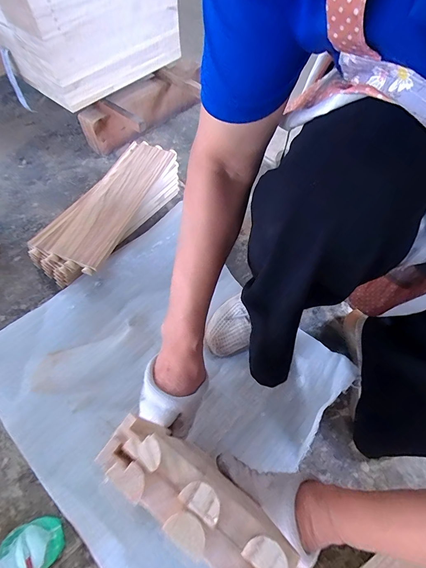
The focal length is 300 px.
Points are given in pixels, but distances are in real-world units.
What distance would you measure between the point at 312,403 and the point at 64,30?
0.952 metres

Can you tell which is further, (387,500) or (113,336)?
(113,336)

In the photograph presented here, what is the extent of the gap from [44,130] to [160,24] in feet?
1.536

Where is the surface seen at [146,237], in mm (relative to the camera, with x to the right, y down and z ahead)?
(-156, -109, 690)

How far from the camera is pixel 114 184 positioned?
2.273 feet

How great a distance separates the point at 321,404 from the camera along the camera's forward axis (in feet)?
1.718

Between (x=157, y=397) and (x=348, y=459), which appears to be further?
(x=348, y=459)

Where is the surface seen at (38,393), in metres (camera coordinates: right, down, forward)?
(-0.314, 0.198, 0.535)

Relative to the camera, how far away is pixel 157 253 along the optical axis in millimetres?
656

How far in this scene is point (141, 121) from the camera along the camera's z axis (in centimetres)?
76.9

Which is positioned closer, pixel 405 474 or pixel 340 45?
pixel 340 45

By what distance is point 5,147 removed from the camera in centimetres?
86.1

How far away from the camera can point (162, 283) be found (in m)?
0.645

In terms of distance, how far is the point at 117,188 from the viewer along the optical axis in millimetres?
687

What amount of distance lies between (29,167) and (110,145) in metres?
0.239

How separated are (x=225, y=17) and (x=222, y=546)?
0.337 meters

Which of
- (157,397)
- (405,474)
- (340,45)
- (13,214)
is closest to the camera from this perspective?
(340,45)

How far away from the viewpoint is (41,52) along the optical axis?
67.6 centimetres

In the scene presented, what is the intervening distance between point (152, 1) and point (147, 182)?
493 millimetres

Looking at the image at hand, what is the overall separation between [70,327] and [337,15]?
609 mm

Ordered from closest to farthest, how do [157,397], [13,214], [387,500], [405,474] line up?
[387,500]
[157,397]
[405,474]
[13,214]

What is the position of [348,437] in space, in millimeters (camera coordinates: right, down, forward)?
(238, 269, 519)

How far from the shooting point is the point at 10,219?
732 mm
